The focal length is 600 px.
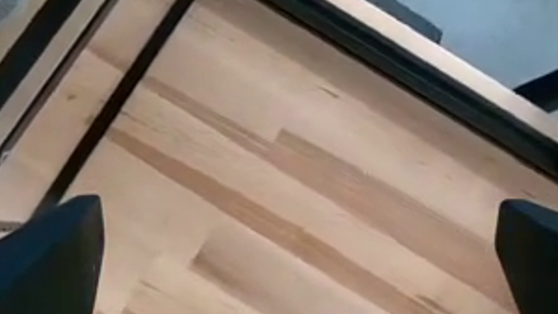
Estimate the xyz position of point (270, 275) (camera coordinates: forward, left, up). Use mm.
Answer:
(406, 6, -78)

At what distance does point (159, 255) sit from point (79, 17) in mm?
199

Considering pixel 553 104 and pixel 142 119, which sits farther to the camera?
pixel 553 104

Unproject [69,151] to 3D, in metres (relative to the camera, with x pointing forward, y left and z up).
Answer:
(0.398, 0.140, 0.004)

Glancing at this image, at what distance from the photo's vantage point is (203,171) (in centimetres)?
40.9

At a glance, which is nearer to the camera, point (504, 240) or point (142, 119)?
point (504, 240)

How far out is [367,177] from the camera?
423mm

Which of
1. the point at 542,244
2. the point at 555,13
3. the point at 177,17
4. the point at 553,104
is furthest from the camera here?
the point at 555,13

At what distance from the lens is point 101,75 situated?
1.338ft

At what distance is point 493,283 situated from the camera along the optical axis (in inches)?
16.75

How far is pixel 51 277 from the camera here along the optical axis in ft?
0.270

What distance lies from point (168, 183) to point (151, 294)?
0.073 meters

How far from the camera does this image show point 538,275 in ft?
0.319

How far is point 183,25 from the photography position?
420mm

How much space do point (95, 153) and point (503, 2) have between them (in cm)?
126.1

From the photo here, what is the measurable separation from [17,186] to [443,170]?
290 millimetres

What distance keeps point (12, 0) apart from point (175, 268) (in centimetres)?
21.1

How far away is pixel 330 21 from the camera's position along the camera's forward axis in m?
0.419

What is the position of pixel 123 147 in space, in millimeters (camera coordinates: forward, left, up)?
(404, 105, 7)

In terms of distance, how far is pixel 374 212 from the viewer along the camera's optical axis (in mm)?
421

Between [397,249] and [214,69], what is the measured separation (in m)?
0.177

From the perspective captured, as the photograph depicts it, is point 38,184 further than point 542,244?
Yes

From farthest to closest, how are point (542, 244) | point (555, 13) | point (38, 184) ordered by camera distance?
point (555, 13) > point (38, 184) > point (542, 244)
